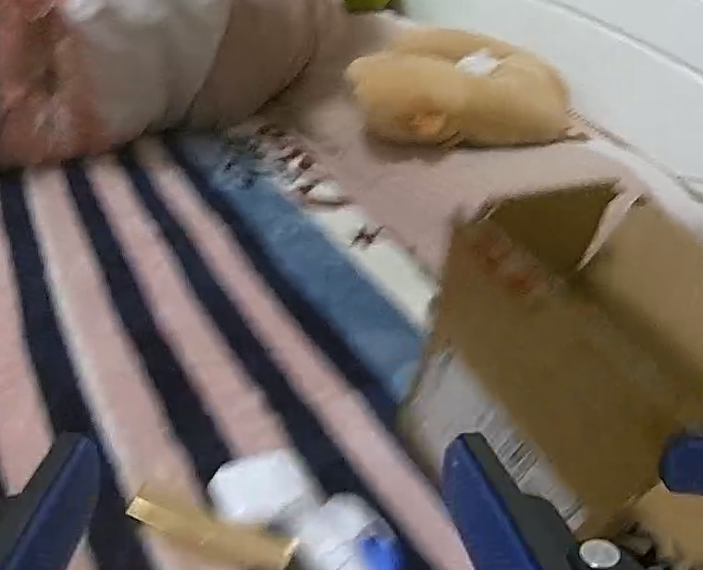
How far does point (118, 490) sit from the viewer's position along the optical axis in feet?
0.92

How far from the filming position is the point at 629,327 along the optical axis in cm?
35.4

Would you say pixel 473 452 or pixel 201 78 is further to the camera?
pixel 201 78

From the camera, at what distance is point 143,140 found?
64.7 cm

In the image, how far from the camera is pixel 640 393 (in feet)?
0.66

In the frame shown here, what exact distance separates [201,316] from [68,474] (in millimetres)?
329

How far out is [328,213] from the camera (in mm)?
586

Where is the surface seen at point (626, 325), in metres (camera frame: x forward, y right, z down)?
(0.355, 0.190, 0.027)

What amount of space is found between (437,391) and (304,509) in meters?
0.10

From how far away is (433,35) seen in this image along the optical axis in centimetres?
75.6

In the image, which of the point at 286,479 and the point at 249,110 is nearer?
the point at 286,479

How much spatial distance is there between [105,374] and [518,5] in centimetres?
87.2

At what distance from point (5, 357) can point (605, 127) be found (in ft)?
2.69

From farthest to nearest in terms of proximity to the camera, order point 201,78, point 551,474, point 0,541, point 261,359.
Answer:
point 201,78 > point 261,359 > point 551,474 > point 0,541

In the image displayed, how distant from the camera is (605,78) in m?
0.77

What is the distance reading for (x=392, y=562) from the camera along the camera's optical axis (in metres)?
0.27

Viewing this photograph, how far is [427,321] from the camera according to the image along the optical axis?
18.69 inches

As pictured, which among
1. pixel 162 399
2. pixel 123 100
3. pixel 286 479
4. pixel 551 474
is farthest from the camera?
pixel 123 100

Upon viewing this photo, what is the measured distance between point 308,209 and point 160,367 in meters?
0.27

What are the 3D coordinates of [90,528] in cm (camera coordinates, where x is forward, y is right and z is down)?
(25.6, -13.4, 13.0)

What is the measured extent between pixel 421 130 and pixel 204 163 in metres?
0.25

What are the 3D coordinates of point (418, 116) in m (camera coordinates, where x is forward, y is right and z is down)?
(0.562, 0.072, -0.172)

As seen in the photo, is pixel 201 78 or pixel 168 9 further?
pixel 201 78
